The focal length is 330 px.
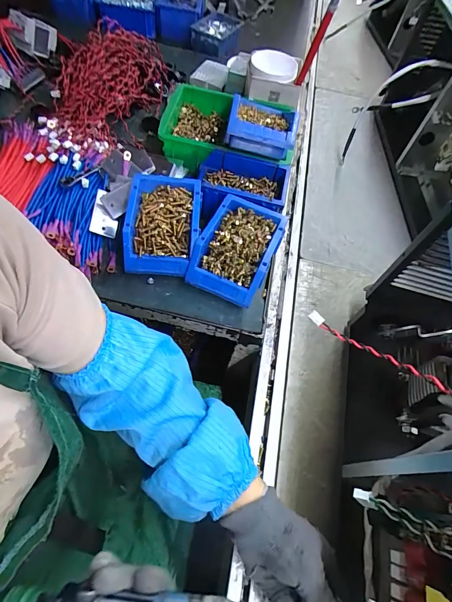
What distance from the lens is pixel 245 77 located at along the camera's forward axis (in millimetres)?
671

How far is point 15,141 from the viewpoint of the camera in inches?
23.63

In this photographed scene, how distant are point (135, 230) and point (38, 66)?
51.7 centimetres

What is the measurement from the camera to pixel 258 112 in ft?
2.046

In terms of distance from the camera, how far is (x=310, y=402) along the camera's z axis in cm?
46.5

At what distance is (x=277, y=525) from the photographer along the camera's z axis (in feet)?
1.004

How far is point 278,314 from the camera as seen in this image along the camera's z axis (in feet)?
1.752

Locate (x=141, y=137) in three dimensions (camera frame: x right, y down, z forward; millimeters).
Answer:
(-169, -325, 656)

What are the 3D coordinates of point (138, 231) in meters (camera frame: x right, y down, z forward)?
(-0.130, -0.103, 0.491)

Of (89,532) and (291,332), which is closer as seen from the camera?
(89,532)

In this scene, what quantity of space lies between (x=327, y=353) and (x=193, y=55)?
79.7cm

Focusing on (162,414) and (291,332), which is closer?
(162,414)

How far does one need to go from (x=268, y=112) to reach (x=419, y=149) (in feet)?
1.088

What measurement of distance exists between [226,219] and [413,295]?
287mm

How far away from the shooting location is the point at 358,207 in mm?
660

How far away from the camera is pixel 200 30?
2.663 ft

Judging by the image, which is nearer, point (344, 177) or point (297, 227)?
point (297, 227)

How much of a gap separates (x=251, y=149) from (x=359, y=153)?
0.949ft

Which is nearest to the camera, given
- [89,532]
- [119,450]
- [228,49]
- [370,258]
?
[89,532]

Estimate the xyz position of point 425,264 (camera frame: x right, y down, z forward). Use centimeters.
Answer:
(25.1, -4.5, 41.4)

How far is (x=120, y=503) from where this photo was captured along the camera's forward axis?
1.447 feet

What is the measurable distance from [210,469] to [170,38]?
3.358 feet

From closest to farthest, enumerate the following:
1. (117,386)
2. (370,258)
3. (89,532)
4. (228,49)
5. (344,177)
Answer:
(117,386)
(89,532)
(370,258)
(344,177)
(228,49)
